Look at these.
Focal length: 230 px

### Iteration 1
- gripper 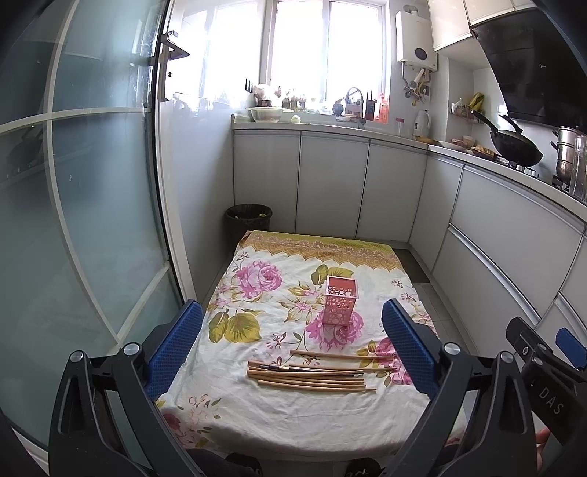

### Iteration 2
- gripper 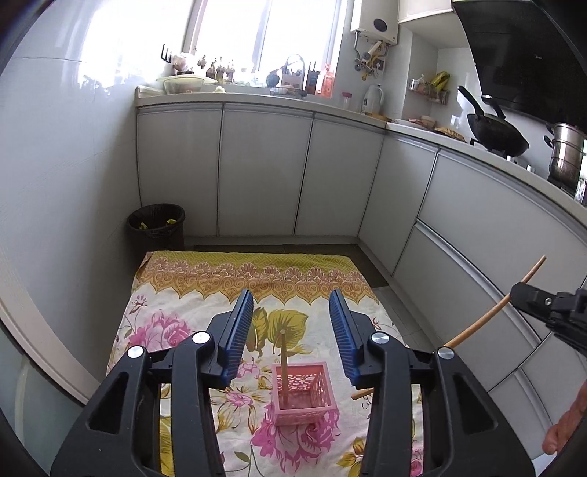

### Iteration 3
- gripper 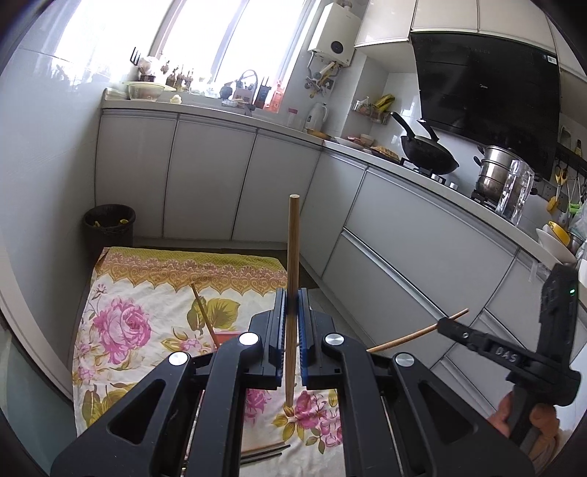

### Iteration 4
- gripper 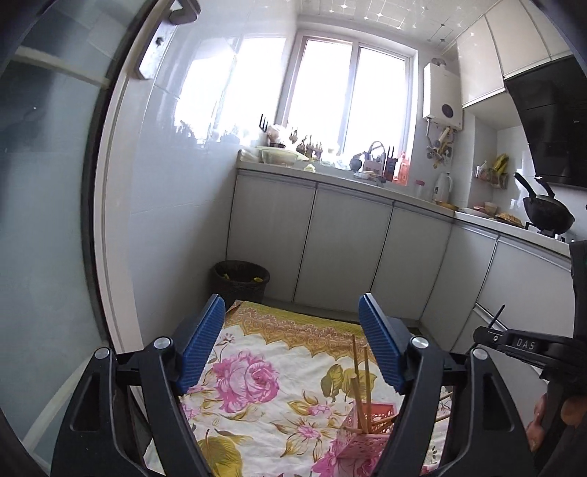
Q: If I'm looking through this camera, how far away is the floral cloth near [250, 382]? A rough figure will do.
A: Estimated at 0.40 m.
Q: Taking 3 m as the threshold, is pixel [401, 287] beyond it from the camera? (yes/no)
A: no
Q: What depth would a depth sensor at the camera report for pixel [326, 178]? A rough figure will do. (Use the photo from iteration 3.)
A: Maybe 1.21 m.
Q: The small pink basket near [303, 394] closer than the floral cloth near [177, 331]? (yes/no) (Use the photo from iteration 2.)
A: yes
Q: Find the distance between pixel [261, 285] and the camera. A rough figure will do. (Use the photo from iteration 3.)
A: The depth is 0.67 m.
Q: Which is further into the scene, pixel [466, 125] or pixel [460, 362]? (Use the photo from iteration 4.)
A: Pixel [466, 125] is the more distant one.
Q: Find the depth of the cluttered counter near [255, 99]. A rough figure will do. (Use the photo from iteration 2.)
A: Its depth is about 0.81 m.
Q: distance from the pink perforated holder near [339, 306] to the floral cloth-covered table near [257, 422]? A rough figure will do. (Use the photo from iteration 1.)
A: I get 0.32 m.
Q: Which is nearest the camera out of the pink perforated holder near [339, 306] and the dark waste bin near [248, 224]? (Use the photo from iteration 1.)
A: The pink perforated holder.
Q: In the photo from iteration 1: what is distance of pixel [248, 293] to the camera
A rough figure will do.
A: Around 0.63 m.
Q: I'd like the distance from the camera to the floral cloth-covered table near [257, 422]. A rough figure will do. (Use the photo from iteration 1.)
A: Maybe 0.30 m.
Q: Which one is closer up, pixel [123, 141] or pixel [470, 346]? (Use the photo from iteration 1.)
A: The nearer one is pixel [123, 141].
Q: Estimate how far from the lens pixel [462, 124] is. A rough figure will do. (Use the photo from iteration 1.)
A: 1.21 m from the camera.
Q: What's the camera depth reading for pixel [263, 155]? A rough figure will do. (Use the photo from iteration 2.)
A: Estimated at 0.96 m.
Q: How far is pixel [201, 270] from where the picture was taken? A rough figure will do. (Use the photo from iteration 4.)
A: Depth: 0.88 m.
